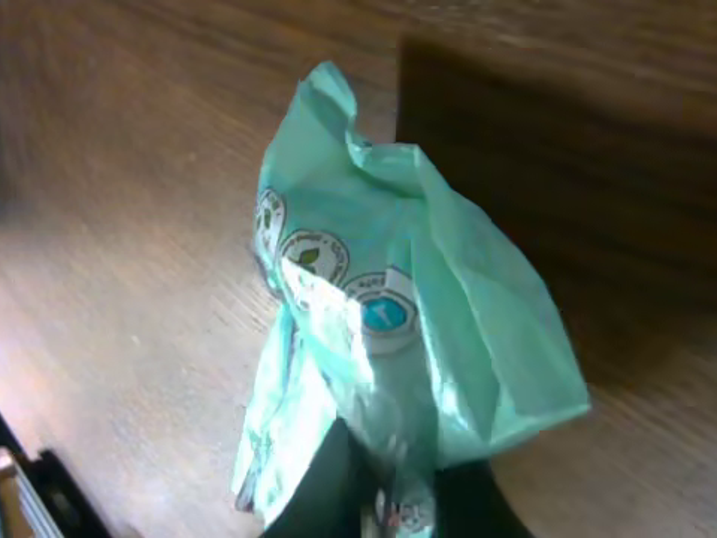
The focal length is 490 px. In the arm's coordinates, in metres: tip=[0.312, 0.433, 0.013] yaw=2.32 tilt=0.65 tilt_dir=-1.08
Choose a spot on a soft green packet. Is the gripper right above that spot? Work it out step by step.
Soft green packet: pixel (396, 336)
Going straight down, the gripper lands at: (454, 392)
Error right in the picture: about 0.012 m (measured parallel to the ground, though from here the point appears left of the landing spot)
Error up in the picture: about 0.031 m
Picture right, in the arm's axes = (cos(yaw), sin(yaw)) = (cos(2.32), sin(2.32)) = (-0.681, 0.732)
Picture up, in the arm's axes = (-sin(yaw), cos(yaw)) = (-0.732, -0.681)
Move = error right * picture right + error up * picture up = 0.012 * (-0.681, 0.732) + 0.031 * (-0.732, -0.681) = (-0.031, -0.012) m
Target = tip + move = (0.312, 0.433) + (-0.031, -0.012) = (0.281, 0.421) m
Distance to move = sqrt((-0.031)^2 + (-0.012)^2) = 0.033 m
Lined up (within 0.02 m)? 0.033 >= 0.02, so no
